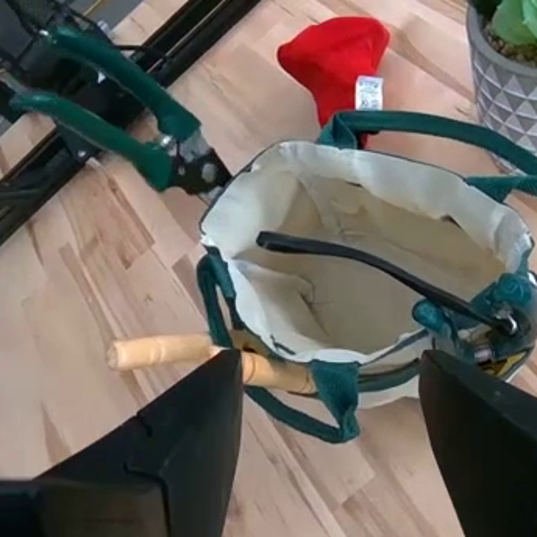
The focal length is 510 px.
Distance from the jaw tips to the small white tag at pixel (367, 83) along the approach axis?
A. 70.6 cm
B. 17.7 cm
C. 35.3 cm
C.
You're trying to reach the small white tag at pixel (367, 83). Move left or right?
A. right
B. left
A.
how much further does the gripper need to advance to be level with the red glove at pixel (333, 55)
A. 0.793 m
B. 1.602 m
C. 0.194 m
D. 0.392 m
D.
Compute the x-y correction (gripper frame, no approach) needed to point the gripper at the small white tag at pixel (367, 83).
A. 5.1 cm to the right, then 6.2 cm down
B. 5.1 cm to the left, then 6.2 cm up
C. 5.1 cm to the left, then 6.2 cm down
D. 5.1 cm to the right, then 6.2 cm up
D.
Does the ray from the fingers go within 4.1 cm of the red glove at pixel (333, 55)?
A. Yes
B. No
B.
